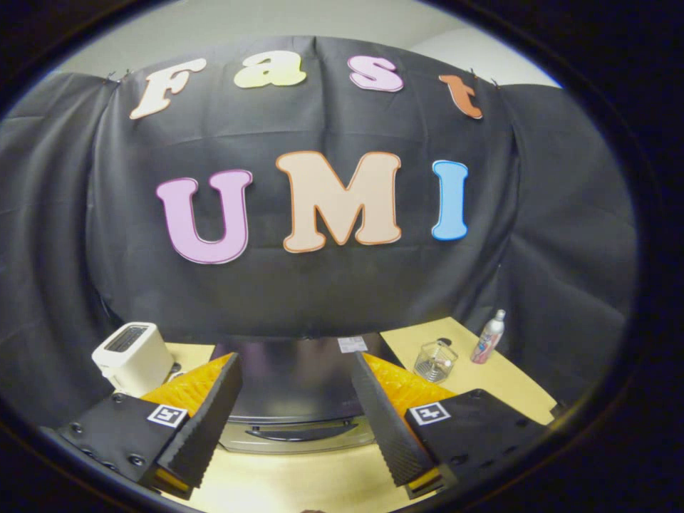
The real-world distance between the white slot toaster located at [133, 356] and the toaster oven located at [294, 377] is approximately 14.4 in.
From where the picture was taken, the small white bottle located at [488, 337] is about 20.2 in away.
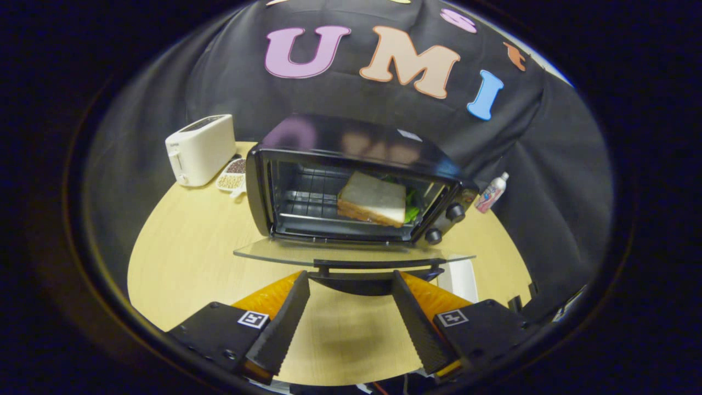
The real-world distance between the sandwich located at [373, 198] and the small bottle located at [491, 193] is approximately 19.7 in.
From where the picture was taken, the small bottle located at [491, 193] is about 19.8 in away.
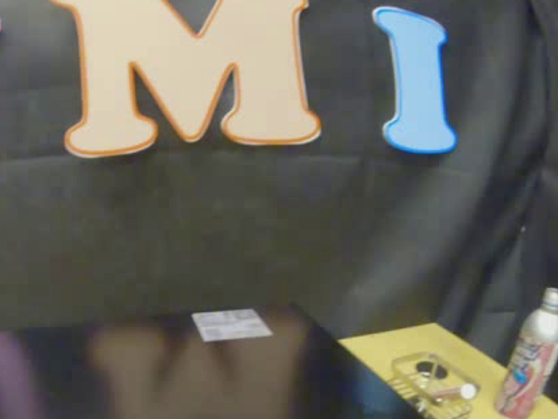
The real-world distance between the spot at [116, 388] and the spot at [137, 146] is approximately 16.5 in.
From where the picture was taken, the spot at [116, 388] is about 7.8 in away.
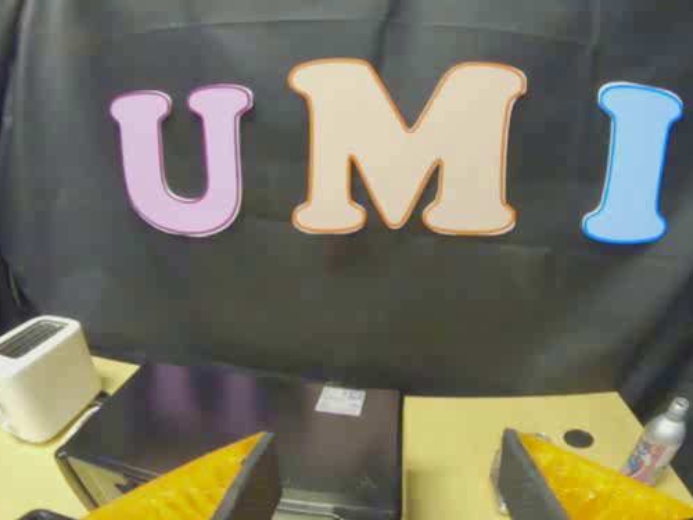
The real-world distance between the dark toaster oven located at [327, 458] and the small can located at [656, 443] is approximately 16.2 in.
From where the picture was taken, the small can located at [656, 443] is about 16.9 in away.
